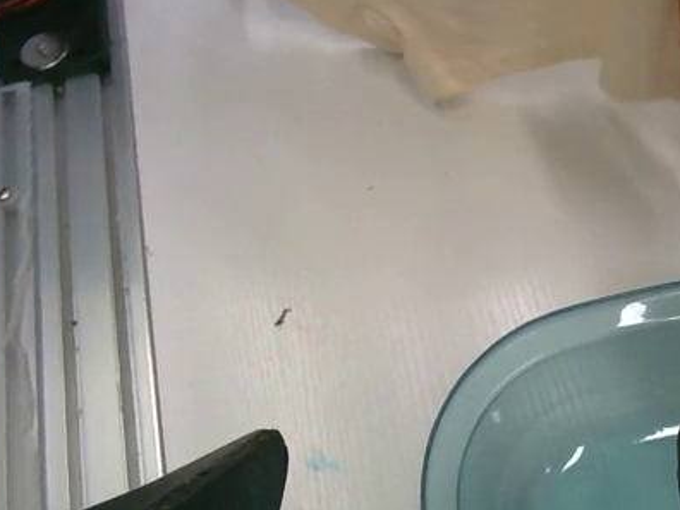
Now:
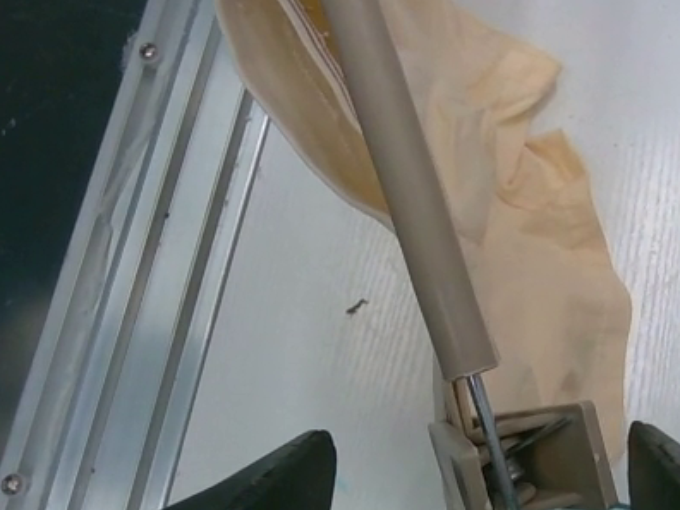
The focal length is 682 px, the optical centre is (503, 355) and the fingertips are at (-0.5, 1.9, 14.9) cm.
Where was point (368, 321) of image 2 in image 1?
[298, 324]
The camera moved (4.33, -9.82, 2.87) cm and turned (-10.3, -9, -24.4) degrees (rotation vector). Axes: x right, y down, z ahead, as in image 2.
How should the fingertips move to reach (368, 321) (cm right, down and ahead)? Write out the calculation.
In image 1: (298, 324)
Lens distortion: small
Corrected for the turn = (298, 324) rotated by (10.3, 9, 24.4) degrees = (459, 144)
Parallax in y = 144 - 321 = -177 px
Pixels from centre = 144 - 355 = -211 px
Depth = (focal length · move down - pixels from centre · move ahead) / parallax = (682 · (-9.82) - (-211) · 2.87) / (-177) = (-6697.24 - (-605.57)) / (-177) = -6091.67 / (-177) = 34.4 cm
Right of the camera = (x - centre x) · depth / focal length = (368 - 503) · 34.4 / 682 = -6.8 cm
Down from the camera = (y - centre y) · depth / focal length = (321 - 355) · 34.4 / 682 = -1.7 cm
Offset = (right, down, depth) - fingertips = (-6.8, -1.7, 34.4) - (-0.5, 1.9, 14.9) = (-6.3, -3.6, 19.5) cm
If I closed now, would that point be between the fingertips? no
